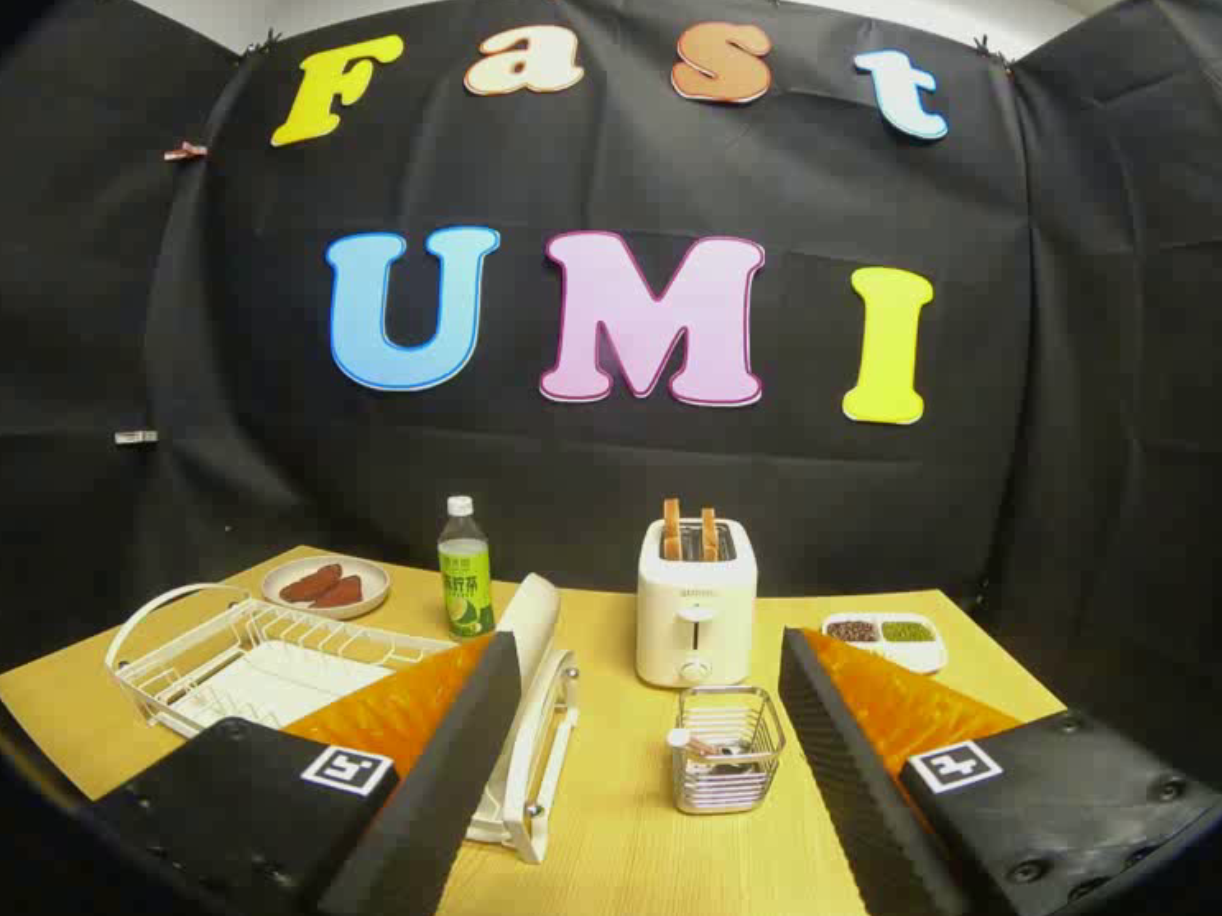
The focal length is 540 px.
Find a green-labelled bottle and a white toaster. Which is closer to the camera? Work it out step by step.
Green-labelled bottle: at (467, 561), depth ≈ 55.9 cm
White toaster: at (693, 591), depth ≈ 48.4 cm
Compare the depths: 48.4 < 55.9
Closer to the camera: white toaster
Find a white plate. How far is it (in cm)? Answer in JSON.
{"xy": [306, 566], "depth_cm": 68.7}
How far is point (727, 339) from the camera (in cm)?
83.3
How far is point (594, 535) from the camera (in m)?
0.84
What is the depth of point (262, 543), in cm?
82.8
